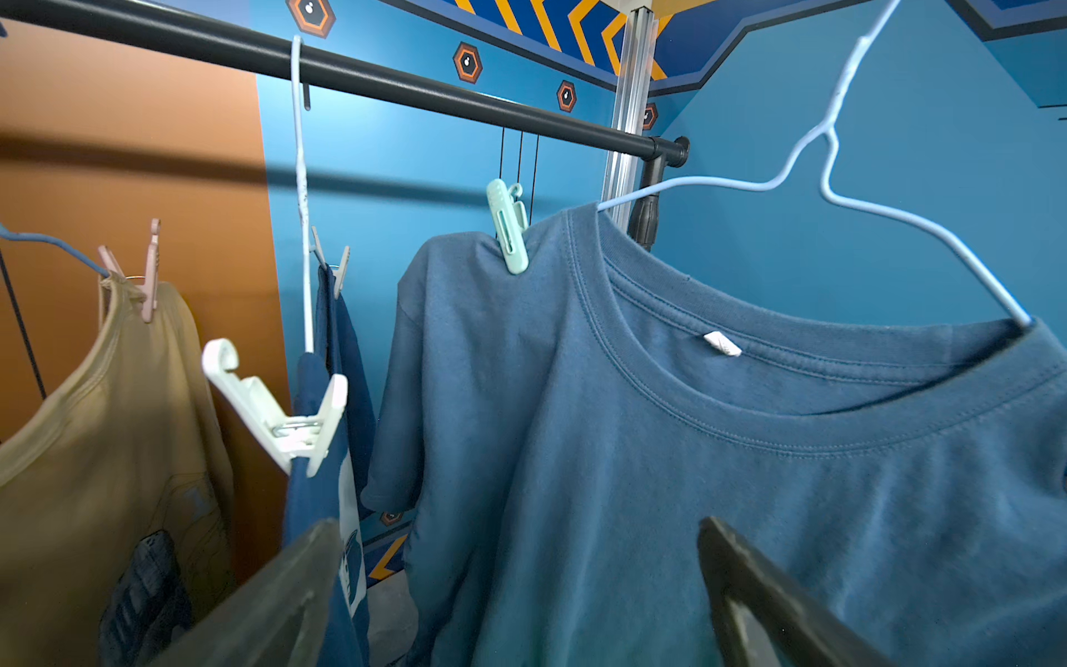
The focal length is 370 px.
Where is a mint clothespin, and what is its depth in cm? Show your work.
Position in the image: (508, 231)
Edges: (502, 179), (518, 273)
Span in pixels = √((518 − 502)² + (273 − 179)²) = 95 px
Real span ≈ 5.7 cm
Depth = focal length × real span ÷ span in pixels = 370 × 5.7 ÷ 95 = 22.2 cm
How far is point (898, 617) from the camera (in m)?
0.18
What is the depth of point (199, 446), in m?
0.34
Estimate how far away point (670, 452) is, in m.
0.21
